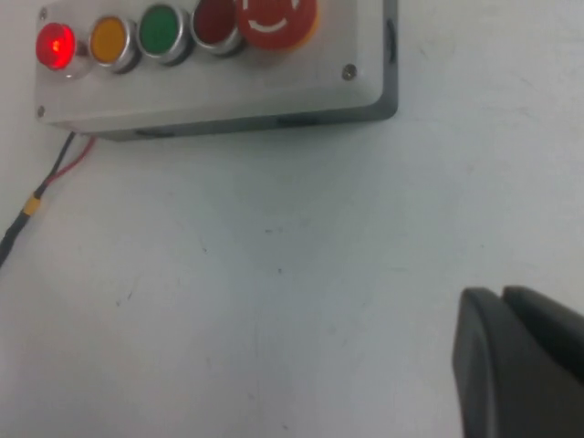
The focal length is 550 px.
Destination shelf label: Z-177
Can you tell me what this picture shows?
A grey control box with a row of coloured buttons and a glowing red light sits on a pale, scuffed surface, with a dark gripper part at the lower right.
What's farther from the viewpoint: the spot at (578, 359) or the box located at (229, 87)? Tell me briefly.
Looks like the box located at (229, 87).
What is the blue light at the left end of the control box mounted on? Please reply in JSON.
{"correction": "The light at the left end is red, not blue", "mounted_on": "a grey control box"}
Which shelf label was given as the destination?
Z-177
I want to know how far the spot at (127, 124) is from the camera. Tell me briefly.
31.4 centimeters.
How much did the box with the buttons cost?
Can't tell from the photo.
